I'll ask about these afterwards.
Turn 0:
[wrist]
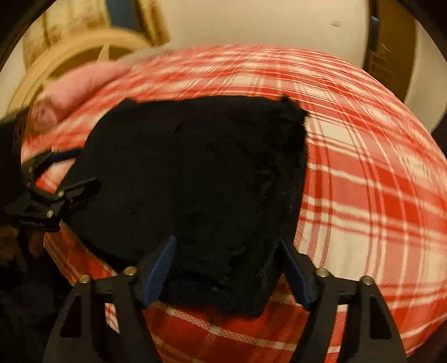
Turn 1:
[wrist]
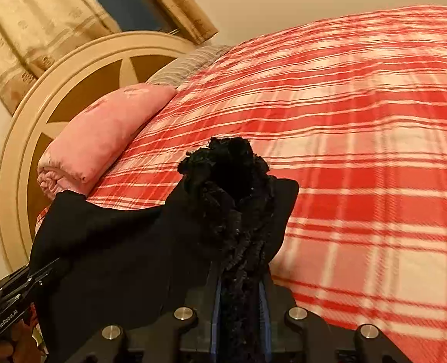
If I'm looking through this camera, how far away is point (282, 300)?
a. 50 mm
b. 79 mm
b
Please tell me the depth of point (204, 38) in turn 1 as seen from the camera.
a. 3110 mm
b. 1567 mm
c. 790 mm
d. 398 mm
b
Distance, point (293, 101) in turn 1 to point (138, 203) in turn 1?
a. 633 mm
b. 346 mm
b
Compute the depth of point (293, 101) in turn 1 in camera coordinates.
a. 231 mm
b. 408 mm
b
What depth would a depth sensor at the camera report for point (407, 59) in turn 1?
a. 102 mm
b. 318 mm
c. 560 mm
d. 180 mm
b
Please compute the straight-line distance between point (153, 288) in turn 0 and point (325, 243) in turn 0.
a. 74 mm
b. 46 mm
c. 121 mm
c
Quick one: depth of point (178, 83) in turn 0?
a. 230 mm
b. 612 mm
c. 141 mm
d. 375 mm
d
